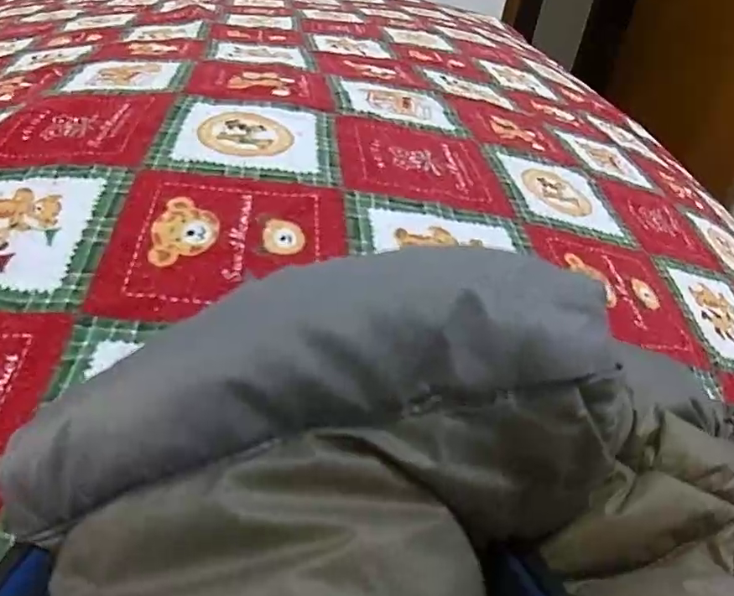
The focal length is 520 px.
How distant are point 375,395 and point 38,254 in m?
0.156

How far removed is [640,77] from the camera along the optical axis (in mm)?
2171

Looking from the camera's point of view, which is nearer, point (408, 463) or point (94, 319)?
point (408, 463)

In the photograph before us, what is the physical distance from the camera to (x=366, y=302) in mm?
95

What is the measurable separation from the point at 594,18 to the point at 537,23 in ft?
1.603

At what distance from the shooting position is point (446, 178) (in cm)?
28.7

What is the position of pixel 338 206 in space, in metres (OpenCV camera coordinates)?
(-0.012, -0.043, 0.237)

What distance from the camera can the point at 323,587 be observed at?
0.236 feet

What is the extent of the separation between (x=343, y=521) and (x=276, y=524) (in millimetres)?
11

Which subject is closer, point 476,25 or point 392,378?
point 392,378

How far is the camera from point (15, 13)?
574mm

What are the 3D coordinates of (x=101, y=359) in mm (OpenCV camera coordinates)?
(-82, 17, 145)

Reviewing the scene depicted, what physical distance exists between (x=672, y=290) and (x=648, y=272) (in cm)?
1.9

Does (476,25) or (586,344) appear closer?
(586,344)

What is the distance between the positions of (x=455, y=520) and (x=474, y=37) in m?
0.769

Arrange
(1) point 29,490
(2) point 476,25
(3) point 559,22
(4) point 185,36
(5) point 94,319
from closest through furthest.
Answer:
(1) point 29,490 → (5) point 94,319 → (4) point 185,36 → (2) point 476,25 → (3) point 559,22

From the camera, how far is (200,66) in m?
0.352

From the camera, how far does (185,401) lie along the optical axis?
0.083 metres

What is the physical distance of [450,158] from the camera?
0.310 meters

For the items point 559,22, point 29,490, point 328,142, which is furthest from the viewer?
point 559,22

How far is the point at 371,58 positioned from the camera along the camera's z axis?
473 millimetres

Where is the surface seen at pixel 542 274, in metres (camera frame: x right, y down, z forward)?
(0.038, -0.006, 0.108)

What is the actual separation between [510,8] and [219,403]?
2.341 metres
